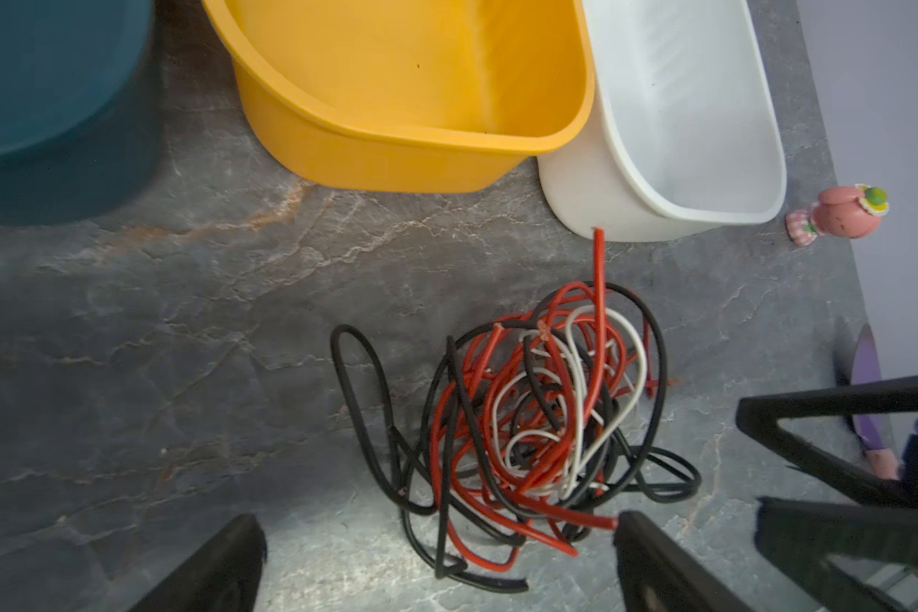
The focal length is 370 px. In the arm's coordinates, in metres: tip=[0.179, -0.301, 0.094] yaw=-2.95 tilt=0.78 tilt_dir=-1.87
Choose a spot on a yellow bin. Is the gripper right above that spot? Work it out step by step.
Yellow bin: at (396, 95)
Going straight down, the gripper lands at: (349, 482)
Offset right in the image ≈ 0.016 m
Offset up in the image ≈ 0.188 m
Image right, in the arm's axes = (cos(yaw), sin(yaw)) = (cos(-2.95), sin(-2.95)) = (-0.982, -0.190)
Image up, in the arm's axes = (-sin(yaw), cos(yaw)) = (0.190, -0.982)
Move = offset right × image right + offset up × image up = 0.016 × (-0.982, -0.190) + 0.188 × (0.190, -0.982) = (0.020, -0.188) m
Target = tip + move = (0.179, -0.301) + (0.020, -0.188) = (0.199, -0.489) m
Distance to move = √(0.020² + (-0.188)²) = 0.189 m
Lined up (within 0.02 m)? 0.189 ≥ 0.02, so no
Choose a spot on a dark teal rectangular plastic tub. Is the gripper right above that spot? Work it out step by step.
Dark teal rectangular plastic tub: at (43, 148)
Going straight down, the gripper lands at: (349, 482)
Offset right in the image ≈ -0.094 m
Offset up in the image ≈ 0.089 m
Image right, in the arm's axes = (cos(yaw), sin(yaw)) = (cos(-2.95), sin(-2.95)) = (-0.982, -0.190)
Image up, in the arm's axes = (-sin(yaw), cos(yaw)) = (0.190, -0.982)
Move = offset right × image right + offset up × image up = -0.094 × (-0.982, -0.190) + 0.089 × (0.190, -0.982) = (0.109, -0.070) m
Target = tip + move = (0.179, -0.301) + (0.109, -0.070) = (0.288, -0.371) m
Distance to move = √(0.109² + (-0.070)²) = 0.130 m
Lined up (within 0.02 m)? 0.130 ≥ 0.02, so no
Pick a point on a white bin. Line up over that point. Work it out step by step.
White bin: at (671, 166)
Going straight down, the gripper lands at: (349, 482)
Offset right in the image ≈ 0.242 m
Offset up in the image ≈ 0.203 m
Image right, in the arm's axes = (cos(yaw), sin(yaw)) = (cos(-2.95), sin(-2.95)) = (-0.982, -0.190)
Image up, in the arm's axes = (-sin(yaw), cos(yaw)) = (0.190, -0.982)
Move = offset right × image right + offset up × image up = 0.242 × (-0.982, -0.190) + 0.203 × (0.190, -0.982) = (-0.199, -0.245) m
Target = tip + move = (0.179, -0.301) + (-0.199, -0.245) = (-0.020, -0.546) m
Distance to move = √((-0.199)² + (-0.245)²) = 0.316 m
Lined up before the move (within 0.02 m)? 0.316 ≥ 0.02, so no
